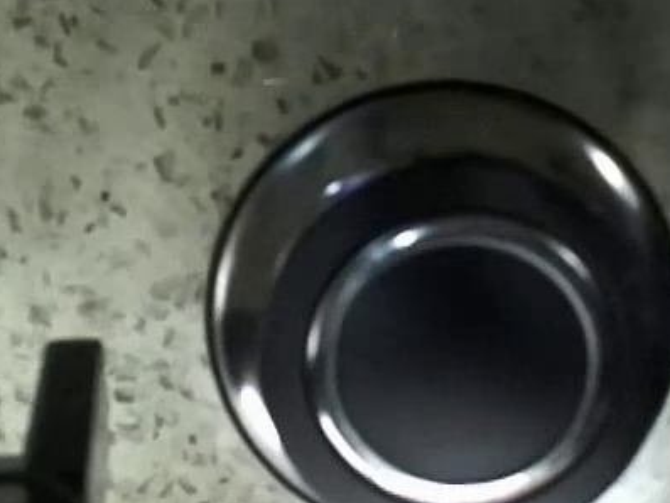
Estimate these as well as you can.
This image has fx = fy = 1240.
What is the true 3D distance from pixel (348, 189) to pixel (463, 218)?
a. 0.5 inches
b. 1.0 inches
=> a
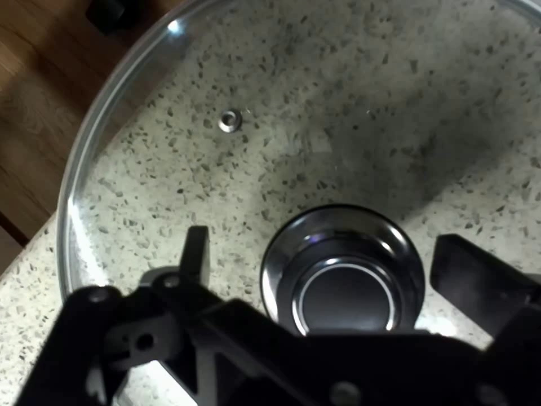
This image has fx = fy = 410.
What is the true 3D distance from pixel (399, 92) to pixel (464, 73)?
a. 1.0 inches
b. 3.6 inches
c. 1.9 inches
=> a
